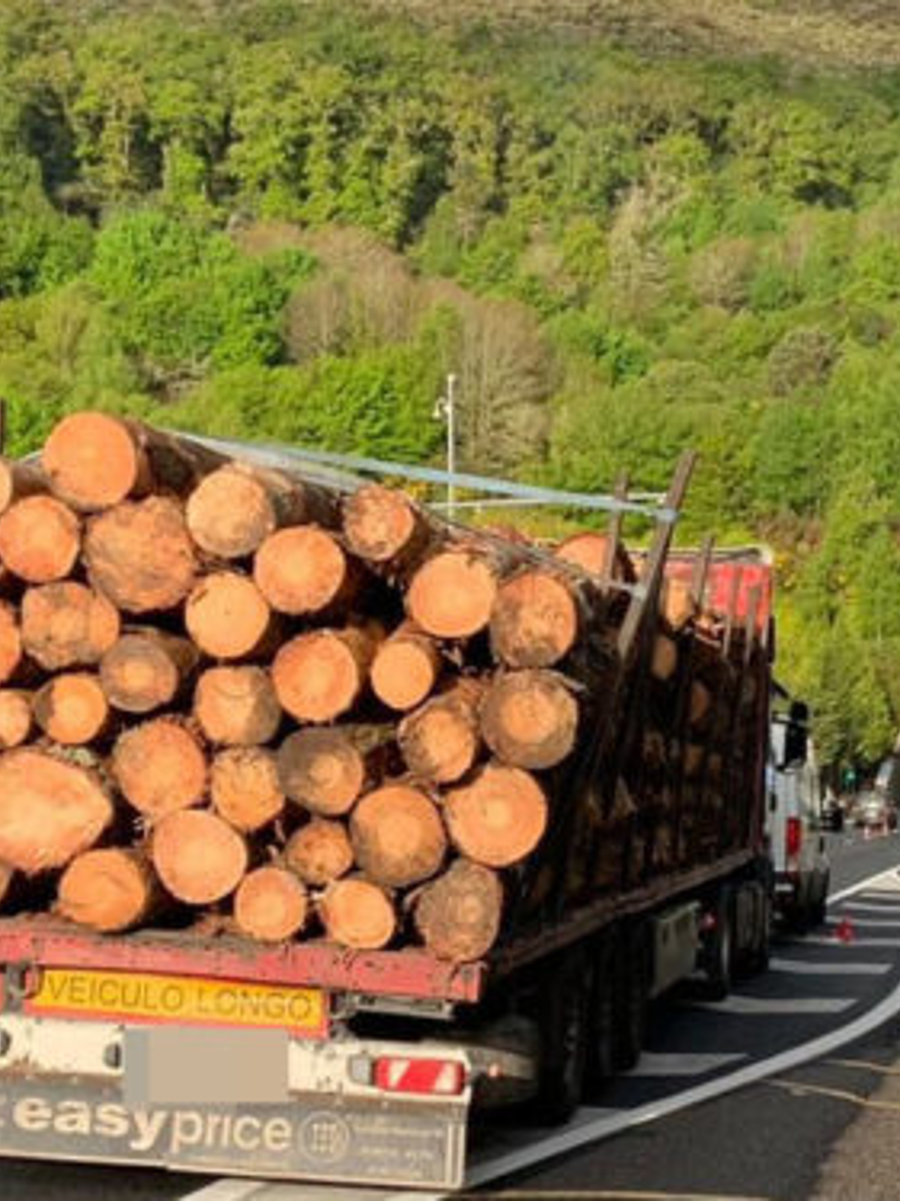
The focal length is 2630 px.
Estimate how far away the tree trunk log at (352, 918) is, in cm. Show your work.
Edges: (316, 912), (399, 913)
True span ≈ 31.5 cm
Span in the image = sqrt((399 - 316)^2 + (913 - 912)^2) = 83 px
Distance = focal length * true span / span in the image = 2630 * 31.5 / 83 = 998.1 cm
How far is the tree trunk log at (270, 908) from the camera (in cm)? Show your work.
Edges: (231, 903), (310, 903)
True span ≈ 30.1 cm
Span in the image = 310 - 231 = 79 px
Distance = focal length * true span / span in the image = 2630 * 30.1 / 79 = 1002.1 cm
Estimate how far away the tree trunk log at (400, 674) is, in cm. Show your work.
Edges: (407, 624), (407, 712)
True span ≈ 34.3 cm
Span in the image = 712 - 624 = 88 px
Distance = focal length * true span / span in the image = 2630 * 34.3 / 88 = 1025.1 cm
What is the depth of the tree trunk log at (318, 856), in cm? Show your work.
Edges: (282, 856), (355, 856)
True span ≈ 28.3 cm
Span in the image = 355 - 282 = 73 px
Distance = focal length * true span / span in the image = 2630 * 28.3 / 73 = 1019.6 cm
